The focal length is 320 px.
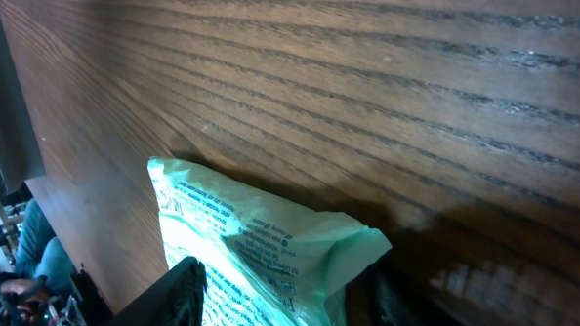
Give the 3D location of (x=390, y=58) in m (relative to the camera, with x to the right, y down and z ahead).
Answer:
(0.024, -0.025, 0.075)

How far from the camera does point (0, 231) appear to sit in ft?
7.185

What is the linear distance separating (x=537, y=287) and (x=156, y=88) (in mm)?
162

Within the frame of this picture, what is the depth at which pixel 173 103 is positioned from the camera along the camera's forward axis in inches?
5.91

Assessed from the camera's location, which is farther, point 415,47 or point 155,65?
point 155,65

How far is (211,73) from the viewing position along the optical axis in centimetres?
12.4

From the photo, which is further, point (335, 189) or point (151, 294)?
point (335, 189)

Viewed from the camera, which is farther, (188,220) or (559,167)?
(188,220)

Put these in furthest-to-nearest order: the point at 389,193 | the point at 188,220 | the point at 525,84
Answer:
the point at 188,220, the point at 389,193, the point at 525,84

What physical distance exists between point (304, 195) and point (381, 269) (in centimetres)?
3.5

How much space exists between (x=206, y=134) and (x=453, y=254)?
0.342 feet

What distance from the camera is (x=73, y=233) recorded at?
1.438ft

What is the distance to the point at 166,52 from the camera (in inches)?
5.58

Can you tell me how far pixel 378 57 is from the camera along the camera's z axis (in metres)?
0.077

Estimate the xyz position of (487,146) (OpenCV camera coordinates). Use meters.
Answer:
(0.042, -0.003, 0.067)

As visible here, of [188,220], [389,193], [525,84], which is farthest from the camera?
[188,220]

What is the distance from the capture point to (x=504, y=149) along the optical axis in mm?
65

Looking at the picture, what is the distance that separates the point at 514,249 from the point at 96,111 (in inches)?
9.95

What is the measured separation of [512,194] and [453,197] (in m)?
0.012

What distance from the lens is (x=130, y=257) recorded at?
0.906 ft

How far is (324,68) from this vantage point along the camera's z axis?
88mm

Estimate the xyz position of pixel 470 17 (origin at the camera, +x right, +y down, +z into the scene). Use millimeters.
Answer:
(36, -29, 62)
